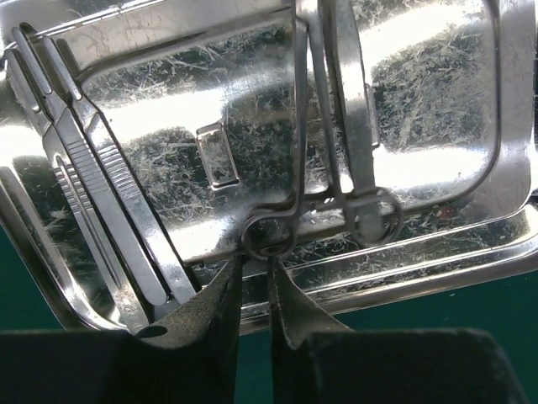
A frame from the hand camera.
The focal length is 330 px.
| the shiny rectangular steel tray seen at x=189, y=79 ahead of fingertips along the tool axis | 40 mm. |
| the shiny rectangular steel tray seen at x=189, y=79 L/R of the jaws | Left. |
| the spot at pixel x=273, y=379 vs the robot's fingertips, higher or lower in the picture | Lower. |
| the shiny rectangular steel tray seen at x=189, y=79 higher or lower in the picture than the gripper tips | Higher. |
